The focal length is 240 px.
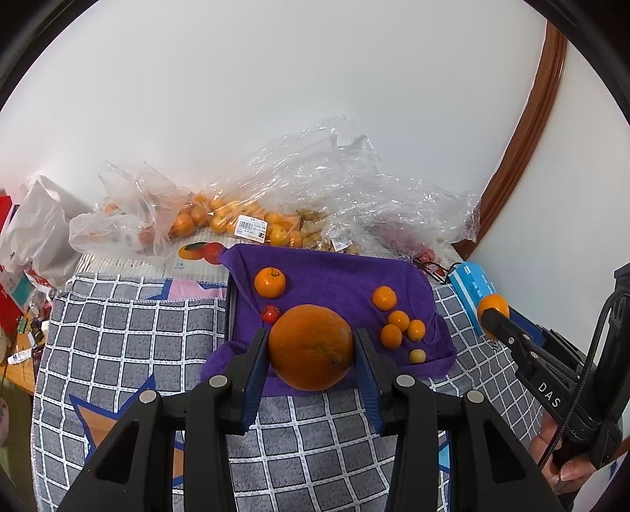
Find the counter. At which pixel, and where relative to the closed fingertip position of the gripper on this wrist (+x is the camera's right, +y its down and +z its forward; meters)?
[130, 331], offset (-0.231, 0.039, 0.111)

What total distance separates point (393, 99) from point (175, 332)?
1.740ft

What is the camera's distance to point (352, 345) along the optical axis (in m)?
0.110

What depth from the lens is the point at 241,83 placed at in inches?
11.70

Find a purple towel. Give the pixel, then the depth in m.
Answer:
(335, 284), 0.392 m

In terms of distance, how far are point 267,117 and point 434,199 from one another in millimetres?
306

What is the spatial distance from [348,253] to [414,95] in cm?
35.4

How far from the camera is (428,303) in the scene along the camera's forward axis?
1.258 feet

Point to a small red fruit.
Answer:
[271, 314]

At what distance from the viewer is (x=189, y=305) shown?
0.295m

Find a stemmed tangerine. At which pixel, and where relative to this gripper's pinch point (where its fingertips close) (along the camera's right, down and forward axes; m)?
(270, 282), offset (-0.053, -0.023, 0.186)

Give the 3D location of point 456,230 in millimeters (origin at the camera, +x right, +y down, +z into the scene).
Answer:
(356, -106, 508)

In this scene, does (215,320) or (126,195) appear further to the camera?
(215,320)

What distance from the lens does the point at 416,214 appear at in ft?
1.257

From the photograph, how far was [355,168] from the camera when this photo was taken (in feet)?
1.323

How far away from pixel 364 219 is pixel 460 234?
0.999ft

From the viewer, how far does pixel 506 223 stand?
528 millimetres

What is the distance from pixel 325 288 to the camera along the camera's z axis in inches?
14.98

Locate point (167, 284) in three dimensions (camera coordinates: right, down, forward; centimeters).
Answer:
(-20.5, 1.6, 30.5)

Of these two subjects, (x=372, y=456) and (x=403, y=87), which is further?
(x=403, y=87)

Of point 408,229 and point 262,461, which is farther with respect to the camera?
point 408,229
